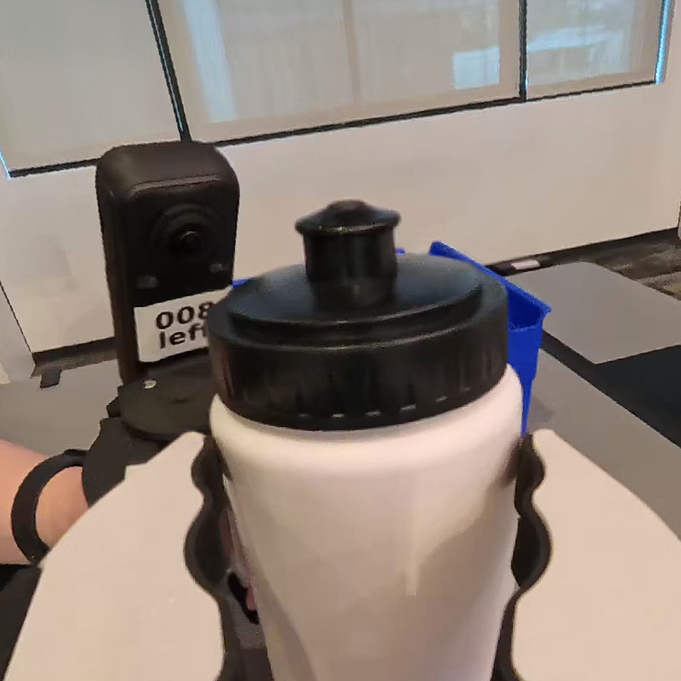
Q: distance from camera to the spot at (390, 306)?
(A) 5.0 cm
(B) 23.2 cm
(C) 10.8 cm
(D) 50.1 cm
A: C
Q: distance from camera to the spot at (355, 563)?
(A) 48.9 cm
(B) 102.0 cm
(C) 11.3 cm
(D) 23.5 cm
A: C
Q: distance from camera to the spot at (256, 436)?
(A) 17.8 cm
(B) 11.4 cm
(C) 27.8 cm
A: B
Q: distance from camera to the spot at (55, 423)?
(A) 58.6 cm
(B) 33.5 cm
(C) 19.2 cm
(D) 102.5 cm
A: A
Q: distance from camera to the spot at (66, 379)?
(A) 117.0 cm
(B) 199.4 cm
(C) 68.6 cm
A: C
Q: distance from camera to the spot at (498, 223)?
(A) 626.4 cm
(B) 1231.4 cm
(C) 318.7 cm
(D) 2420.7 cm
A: C
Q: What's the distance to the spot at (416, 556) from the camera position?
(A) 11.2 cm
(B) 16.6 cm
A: A
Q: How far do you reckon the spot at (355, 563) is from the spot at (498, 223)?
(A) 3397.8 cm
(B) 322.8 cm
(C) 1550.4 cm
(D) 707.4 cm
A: B
